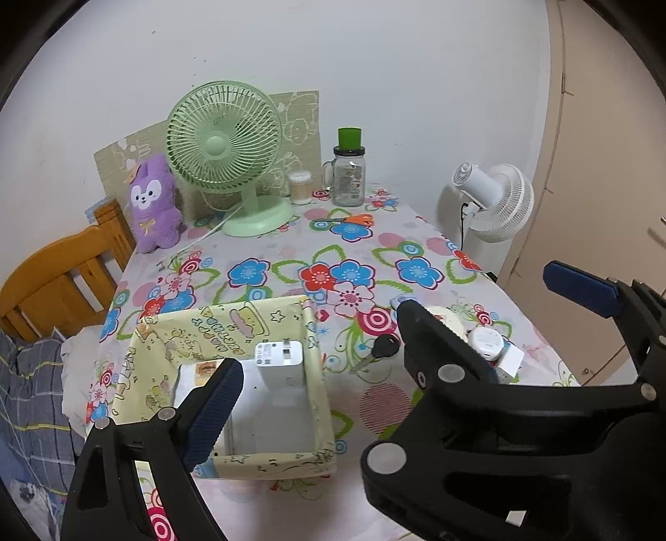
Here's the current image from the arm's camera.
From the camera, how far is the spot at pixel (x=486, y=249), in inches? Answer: Estimated at 46.7 in.
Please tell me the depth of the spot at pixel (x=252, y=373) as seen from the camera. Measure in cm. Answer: Maybe 27.9 cm.
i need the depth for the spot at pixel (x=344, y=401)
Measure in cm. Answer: 26.6 cm from the camera.
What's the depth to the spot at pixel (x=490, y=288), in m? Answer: It's roughly 0.386 m from the lens.
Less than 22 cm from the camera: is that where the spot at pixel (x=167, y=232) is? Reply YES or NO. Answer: NO.
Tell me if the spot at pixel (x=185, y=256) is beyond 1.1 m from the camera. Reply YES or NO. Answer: NO.
